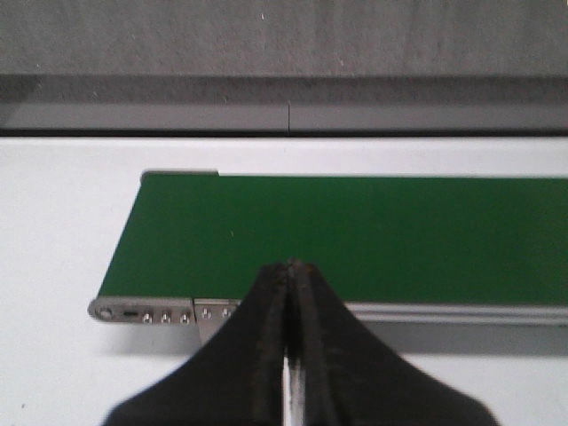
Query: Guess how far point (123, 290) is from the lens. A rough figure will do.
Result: 341 millimeters.
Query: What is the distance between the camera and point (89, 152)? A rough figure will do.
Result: 590 millimeters.
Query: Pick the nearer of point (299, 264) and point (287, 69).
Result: Point (299, 264).
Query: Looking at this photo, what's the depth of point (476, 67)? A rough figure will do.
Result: 545 millimeters.
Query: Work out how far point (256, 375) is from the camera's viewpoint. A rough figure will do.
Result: 68 millimeters.
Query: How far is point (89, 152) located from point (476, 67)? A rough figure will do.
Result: 513 millimeters.
